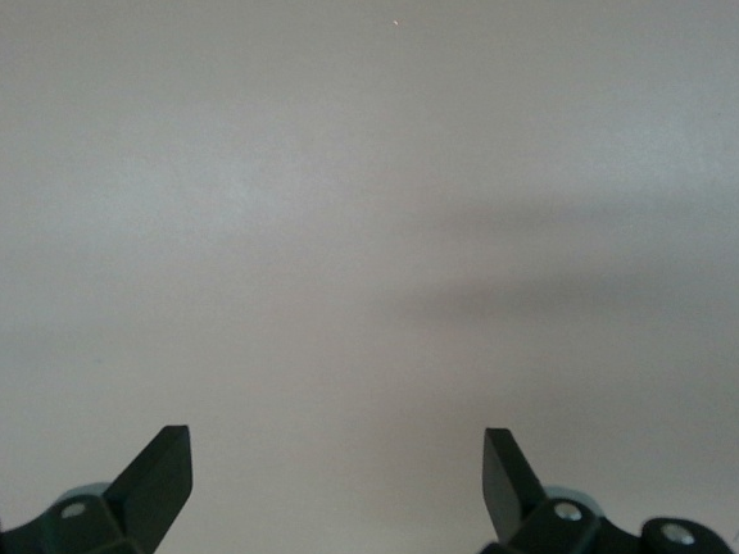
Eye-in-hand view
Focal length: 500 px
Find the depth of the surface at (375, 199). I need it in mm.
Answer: 547 millimetres
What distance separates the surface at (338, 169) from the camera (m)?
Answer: 0.545 metres
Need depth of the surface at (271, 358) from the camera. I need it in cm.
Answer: 57.9 centimetres
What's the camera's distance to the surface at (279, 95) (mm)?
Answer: 538 millimetres
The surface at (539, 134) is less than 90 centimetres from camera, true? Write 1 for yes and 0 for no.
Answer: 1
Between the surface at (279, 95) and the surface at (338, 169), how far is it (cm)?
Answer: 10.3 centimetres
